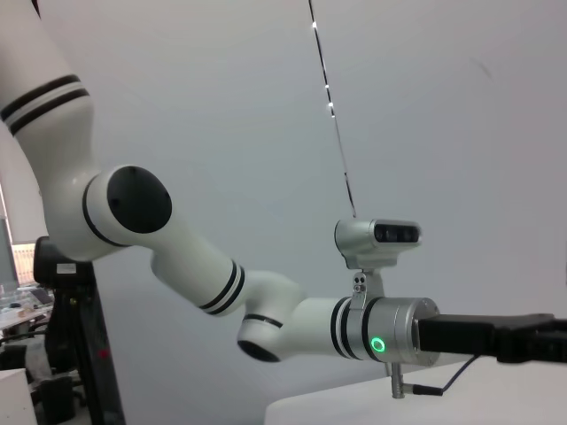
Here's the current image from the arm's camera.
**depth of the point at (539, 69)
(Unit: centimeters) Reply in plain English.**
The point at (539, 69) is at a depth of 88.7 centimeters.

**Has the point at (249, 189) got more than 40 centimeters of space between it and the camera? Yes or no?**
Yes

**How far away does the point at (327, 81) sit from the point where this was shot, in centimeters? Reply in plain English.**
The distance from the camera to the point at (327, 81) is 88.1 centimeters.

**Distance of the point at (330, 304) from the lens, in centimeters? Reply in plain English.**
Relative to the camera, the point at (330, 304) sits at a depth of 56.1 centimeters.

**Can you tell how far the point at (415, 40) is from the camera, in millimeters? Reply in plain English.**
From the viewpoint of this photo, the point at (415, 40) is 882 millimeters away.

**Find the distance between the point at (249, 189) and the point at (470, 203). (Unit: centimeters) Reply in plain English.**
distance from the point at (249, 189) to the point at (470, 203) is roughly 36.9 centimeters

